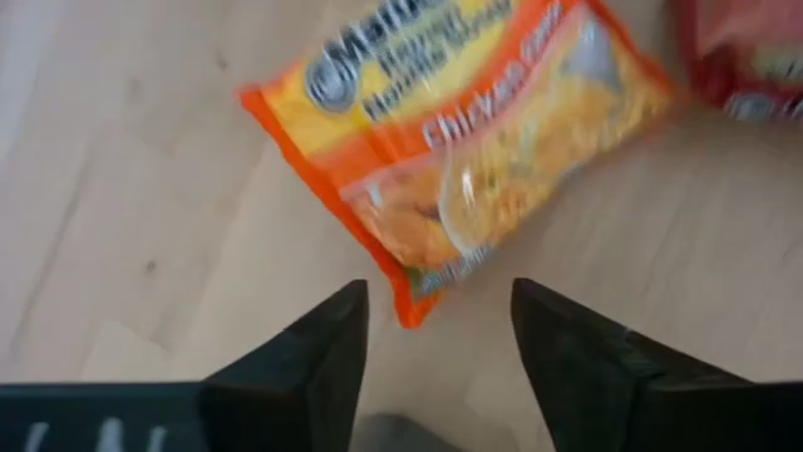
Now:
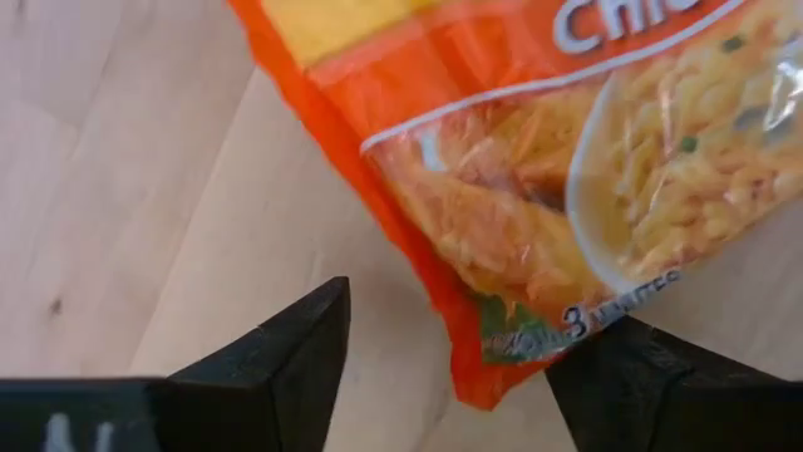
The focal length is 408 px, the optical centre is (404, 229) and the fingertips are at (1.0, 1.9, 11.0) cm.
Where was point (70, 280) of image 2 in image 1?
[159, 249]
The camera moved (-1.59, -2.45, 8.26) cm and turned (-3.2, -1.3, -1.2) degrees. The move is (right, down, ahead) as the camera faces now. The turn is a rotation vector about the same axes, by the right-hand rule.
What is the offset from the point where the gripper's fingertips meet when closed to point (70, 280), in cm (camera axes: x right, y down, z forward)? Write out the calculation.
Same point in image 1: (159, 249)
Lens distortion: small
Without the rotation = (159, 249) rotated by (3.2, 1.3, 1.2) degrees = (172, 221)
Shift in x = 172 − 70 = 102 px
Pixels from centre = 172 − 404 = -232 px
Depth = (focal length × move right − pixels from centre × move ahead) / shift = (408 × (-1.59) − (-232) × 8.26) / 102 = (-648.72 − (-1916.32)) / 102 = 1267.6 / 102 = 12.4 cm
Right of the camera ≈ -10.3 cm
Down from the camera ≈ 1.6 cm
From the fingertips = (right, down, depth) − fingertips = (-10.3, 1.6, 12.4) − (1.0, 1.9, 11.0) = (-11.3, -0.3, 1.4) cm
Between the fingers? no
